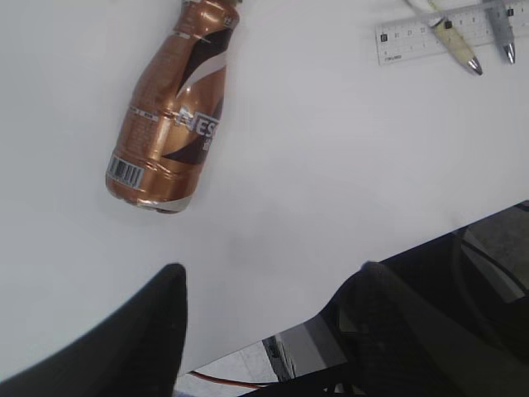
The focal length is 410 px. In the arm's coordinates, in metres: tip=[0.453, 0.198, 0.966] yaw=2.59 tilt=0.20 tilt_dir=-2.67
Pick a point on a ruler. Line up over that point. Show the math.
Ruler: pixel (405, 39)
Going straight down, the gripper lands at: (242, 176)
Gap right in the picture ≈ 0.122 m
Gap up in the picture ≈ 0.102 m
Picture right, in the arm's axes = (cos(yaw), sin(yaw)) = (cos(2.59), sin(2.59)) = (-0.852, 0.524)
Picture up, in the arm's axes = (-sin(yaw), cos(yaw)) = (-0.524, -0.852)
Move = gap right × picture right + gap up × picture up = 0.122 × (-0.852, 0.524) + 0.102 × (-0.524, -0.852) = (-0.157, -0.023) m
New position = tip + move = (0.453, 0.198) + (-0.157, -0.023) = (0.296, 0.175) m
Distance to move = √((-0.157)² + (-0.023)²) = 0.159 m
Lined up to begin with (within 0.02 m)? 0.159 ≥ 0.02, so no
